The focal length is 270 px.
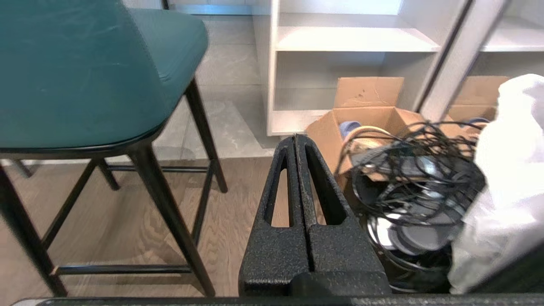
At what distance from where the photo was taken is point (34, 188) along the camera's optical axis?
977 mm

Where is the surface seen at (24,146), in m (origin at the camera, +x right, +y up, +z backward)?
(-0.313, 0.008, -0.338)

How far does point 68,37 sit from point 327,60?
1.142 m

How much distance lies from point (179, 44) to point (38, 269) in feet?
2.016

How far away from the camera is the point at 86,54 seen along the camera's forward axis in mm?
269

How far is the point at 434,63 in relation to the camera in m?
0.930

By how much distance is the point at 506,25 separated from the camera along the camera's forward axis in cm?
109.1

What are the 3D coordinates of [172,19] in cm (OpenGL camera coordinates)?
(-20.5, 27.1, -55.2)

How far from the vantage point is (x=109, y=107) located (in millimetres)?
323

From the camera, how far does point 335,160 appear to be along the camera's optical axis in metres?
0.854

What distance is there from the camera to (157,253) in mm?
828

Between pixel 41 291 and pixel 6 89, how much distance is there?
2.442ft

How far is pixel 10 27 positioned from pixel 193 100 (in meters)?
0.548

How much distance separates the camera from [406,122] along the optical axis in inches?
38.35

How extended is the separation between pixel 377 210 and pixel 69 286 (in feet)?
2.786

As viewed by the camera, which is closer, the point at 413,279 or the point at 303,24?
the point at 413,279

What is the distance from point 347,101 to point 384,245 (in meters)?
0.574

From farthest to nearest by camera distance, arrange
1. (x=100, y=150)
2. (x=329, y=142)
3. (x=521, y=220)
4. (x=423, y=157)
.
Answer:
(x=329, y=142) > (x=423, y=157) > (x=521, y=220) > (x=100, y=150)

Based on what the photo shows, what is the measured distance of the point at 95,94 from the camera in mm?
303

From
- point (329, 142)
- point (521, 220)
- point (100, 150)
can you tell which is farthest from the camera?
point (329, 142)

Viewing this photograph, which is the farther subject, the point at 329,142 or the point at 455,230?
the point at 329,142

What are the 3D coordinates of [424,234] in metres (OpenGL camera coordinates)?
(0.307, -0.165, -0.553)

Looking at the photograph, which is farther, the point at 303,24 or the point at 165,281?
the point at 303,24
